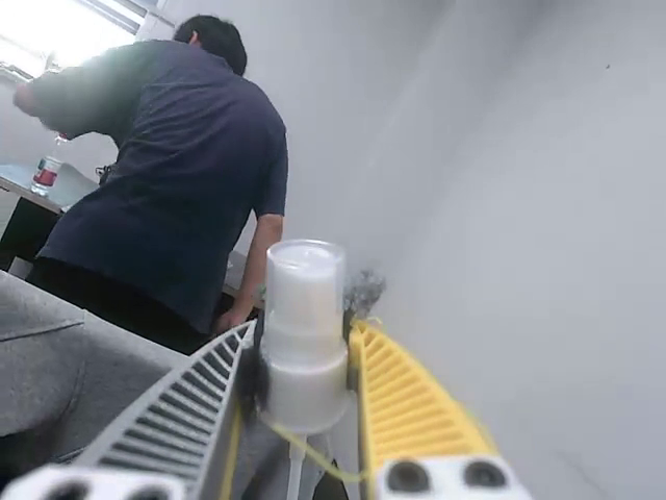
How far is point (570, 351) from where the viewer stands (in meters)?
1.075

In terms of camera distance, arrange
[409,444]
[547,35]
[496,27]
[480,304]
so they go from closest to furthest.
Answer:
[409,444] → [480,304] → [547,35] → [496,27]

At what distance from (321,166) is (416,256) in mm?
851

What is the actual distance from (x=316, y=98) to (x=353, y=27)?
430 mm

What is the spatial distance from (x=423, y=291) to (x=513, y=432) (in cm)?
92.2

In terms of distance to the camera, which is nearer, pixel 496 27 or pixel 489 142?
pixel 489 142

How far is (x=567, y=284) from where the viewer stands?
120.7 centimetres

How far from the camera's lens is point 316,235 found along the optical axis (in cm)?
283.5

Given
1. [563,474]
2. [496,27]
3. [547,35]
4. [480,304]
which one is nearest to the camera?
[563,474]

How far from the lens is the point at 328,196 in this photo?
2.813 metres

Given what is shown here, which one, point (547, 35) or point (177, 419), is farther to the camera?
point (547, 35)

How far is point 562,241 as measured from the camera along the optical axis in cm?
131.5

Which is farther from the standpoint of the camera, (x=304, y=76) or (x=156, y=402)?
(x=304, y=76)

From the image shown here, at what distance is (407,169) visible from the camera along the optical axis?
2.618 m

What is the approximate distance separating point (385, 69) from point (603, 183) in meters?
1.722

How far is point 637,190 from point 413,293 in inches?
42.08

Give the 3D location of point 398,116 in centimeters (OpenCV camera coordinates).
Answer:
(45.1, -75.0, 275.9)

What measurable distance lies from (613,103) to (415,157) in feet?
4.071

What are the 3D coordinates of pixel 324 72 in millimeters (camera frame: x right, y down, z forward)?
(19, -967, 2657)

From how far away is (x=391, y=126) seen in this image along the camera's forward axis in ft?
9.073

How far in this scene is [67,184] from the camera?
2.213 meters

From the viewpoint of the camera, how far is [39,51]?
2.302 meters

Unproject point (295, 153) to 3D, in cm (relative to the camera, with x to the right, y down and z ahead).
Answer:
(-15.0, -52.7, 273.5)
